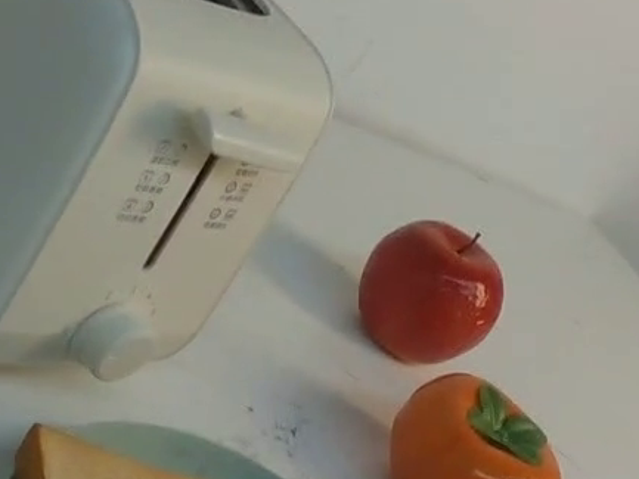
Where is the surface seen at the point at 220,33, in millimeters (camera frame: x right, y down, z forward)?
(-34, -72, 465)

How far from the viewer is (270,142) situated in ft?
1.603

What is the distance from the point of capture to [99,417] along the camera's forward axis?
531mm

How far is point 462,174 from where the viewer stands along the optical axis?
1097 millimetres

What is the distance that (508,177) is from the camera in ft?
3.738

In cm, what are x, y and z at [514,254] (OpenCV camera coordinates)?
(15.0, 1.1, 102.6)

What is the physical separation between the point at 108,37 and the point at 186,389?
0.675 feet

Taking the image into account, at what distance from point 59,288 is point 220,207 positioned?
0.068 meters

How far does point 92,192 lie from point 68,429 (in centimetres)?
9.4

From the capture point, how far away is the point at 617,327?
104.1 cm

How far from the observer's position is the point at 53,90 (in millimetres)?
442

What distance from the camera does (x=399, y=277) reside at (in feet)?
2.378

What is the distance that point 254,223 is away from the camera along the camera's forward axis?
0.524m

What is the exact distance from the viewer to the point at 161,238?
19.46 inches

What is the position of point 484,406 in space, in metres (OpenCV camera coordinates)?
(0.078, 0.078, 0.622)

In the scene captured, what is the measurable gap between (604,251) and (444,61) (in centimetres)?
26.6
